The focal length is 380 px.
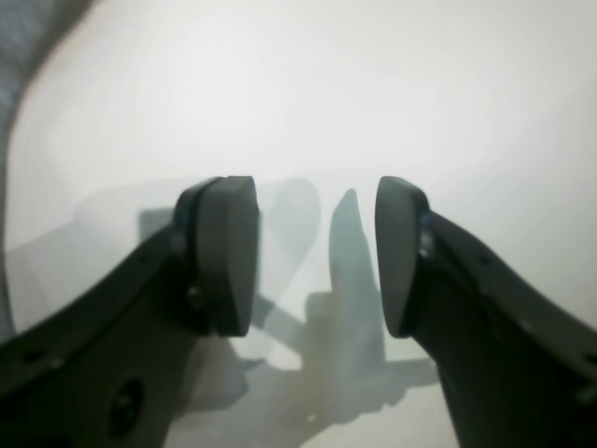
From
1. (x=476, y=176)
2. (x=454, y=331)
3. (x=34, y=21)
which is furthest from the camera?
(x=476, y=176)

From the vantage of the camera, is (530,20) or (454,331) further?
(530,20)

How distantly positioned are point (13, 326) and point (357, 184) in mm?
118

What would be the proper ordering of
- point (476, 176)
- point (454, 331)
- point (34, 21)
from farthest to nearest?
point (476, 176)
point (34, 21)
point (454, 331)

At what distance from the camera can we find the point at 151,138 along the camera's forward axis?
119 millimetres

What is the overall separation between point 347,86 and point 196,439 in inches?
5.46

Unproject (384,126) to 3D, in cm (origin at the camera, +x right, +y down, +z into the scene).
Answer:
(3.1, -3.5, 13.4)

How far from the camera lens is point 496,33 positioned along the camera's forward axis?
135 millimetres

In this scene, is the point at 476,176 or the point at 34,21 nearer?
the point at 34,21

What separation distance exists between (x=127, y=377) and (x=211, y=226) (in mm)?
32

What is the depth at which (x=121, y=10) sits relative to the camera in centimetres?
11.1

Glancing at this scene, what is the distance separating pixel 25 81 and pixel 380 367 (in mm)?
154

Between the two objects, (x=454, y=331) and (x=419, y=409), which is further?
(x=419, y=409)

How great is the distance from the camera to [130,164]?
12.0 cm

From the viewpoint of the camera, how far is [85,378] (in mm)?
58

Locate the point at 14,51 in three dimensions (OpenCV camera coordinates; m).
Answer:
(-0.075, -0.046, 0.106)

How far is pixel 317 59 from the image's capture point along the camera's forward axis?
0.408ft

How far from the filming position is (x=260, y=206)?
13.0 centimetres

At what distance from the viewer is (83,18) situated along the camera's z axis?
0.359 ft

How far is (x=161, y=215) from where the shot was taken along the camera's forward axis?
0.409 feet

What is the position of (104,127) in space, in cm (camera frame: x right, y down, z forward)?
(-5.6, -2.8, 11.6)

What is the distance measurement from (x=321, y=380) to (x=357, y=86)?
0.112 m

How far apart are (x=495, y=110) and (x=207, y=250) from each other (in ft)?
0.410
